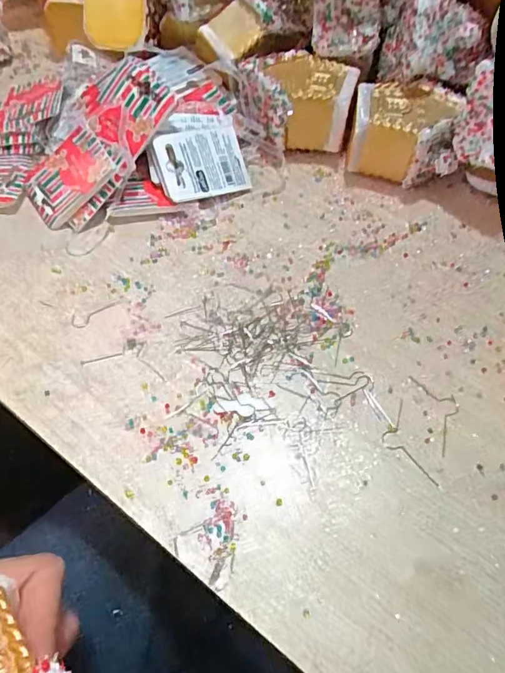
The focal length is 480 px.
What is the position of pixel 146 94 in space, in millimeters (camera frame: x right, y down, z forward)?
(-67, -154, 305)

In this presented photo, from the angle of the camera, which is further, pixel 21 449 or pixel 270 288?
pixel 21 449

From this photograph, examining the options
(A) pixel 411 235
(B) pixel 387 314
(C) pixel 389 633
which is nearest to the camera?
(C) pixel 389 633

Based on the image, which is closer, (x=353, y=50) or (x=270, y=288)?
(x=270, y=288)

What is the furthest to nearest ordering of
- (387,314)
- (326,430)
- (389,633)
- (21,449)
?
1. (21,449)
2. (387,314)
3. (326,430)
4. (389,633)

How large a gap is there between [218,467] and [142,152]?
20.5 cm

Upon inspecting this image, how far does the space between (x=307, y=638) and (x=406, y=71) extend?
33.2cm

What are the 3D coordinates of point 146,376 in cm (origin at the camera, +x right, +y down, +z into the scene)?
(-5.5, 2.1, 24.8)

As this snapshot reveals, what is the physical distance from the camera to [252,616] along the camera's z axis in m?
0.191

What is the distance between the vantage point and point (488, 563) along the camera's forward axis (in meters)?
0.204

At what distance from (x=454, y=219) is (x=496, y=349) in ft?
0.331

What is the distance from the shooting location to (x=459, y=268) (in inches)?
11.67

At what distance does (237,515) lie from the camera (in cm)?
21.2

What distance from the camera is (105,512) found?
294mm

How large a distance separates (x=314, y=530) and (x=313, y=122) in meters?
0.262

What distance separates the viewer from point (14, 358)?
9.94 inches

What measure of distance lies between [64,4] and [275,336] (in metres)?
0.330

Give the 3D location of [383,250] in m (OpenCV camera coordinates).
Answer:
(0.083, -0.055, 0.304)

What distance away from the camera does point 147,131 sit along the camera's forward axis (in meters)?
0.302

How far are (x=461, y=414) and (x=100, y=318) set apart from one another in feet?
0.652

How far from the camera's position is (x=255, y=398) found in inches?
9.53

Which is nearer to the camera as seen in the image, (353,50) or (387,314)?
(387,314)

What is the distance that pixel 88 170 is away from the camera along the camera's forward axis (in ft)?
0.972
